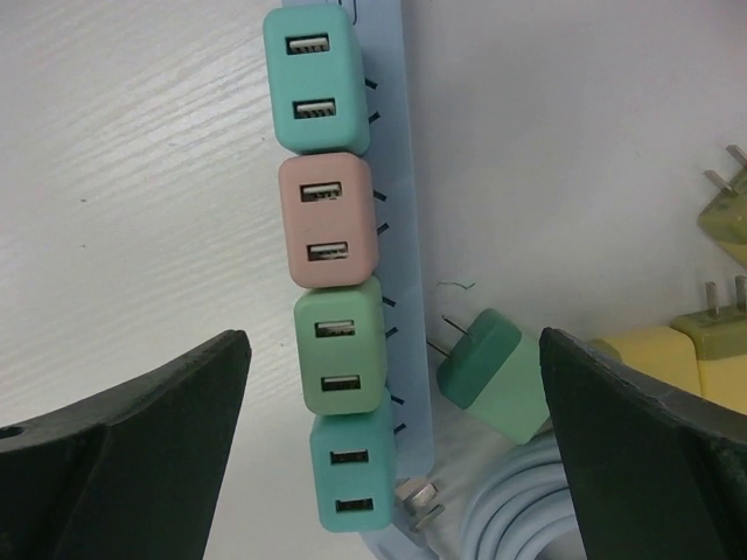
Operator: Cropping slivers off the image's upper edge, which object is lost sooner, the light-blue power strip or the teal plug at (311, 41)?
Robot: The teal plug.
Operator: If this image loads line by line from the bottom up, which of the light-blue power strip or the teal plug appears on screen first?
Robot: The light-blue power strip.
